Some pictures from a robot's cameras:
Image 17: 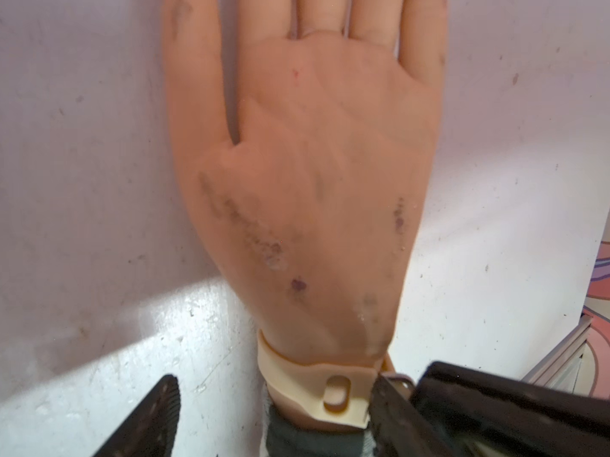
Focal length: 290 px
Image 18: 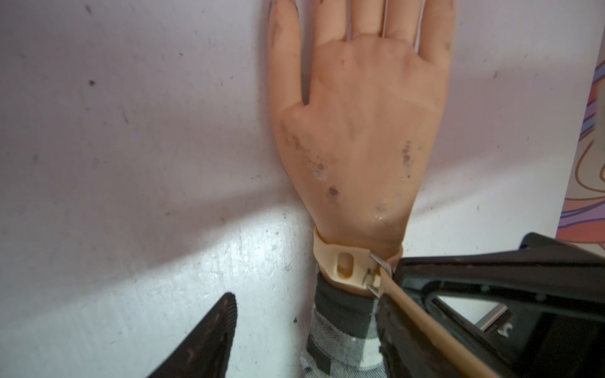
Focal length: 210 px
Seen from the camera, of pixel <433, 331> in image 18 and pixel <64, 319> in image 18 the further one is pixel <64, 319> in image 18.
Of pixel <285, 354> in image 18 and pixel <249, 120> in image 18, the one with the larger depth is pixel <285, 354> in image 18.
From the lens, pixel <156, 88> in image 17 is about 8.5 cm away.
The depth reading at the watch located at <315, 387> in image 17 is 10.9 cm.
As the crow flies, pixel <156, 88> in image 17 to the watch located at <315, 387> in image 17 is 11.3 cm.
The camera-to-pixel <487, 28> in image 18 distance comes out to 19.4 cm.
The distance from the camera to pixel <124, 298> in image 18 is 10.5 cm.
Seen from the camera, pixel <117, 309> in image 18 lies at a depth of 10.4 cm.
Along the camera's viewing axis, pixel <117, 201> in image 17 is 8.6 cm out.
